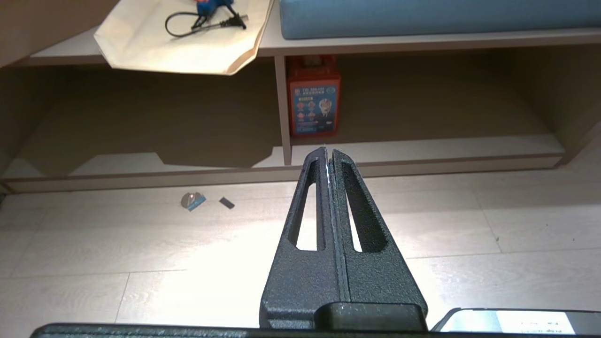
range delta the spot at pixel (27, 125) minus the spot at pixel (549, 230) (centimetres) = 13
range delta the spot at pixel (436, 118) minus the spot at pixel (100, 257) (centimetres) = 18
range delta the spot at pixel (396, 92) minus the spot at pixel (301, 86) (centimetres) = 24
the spot at pixel (507, 241)–the spot at pixel (100, 257) distance (centimetres) = 104
the spot at pixel (549, 230) / the spot at pixel (27, 125) distance (centimetres) = 152
the spot at pixel (507, 241) distance to camera (centimetres) = 78
the spot at pixel (396, 92) → the spot at pixel (301, 86) length (centimetres) = 40
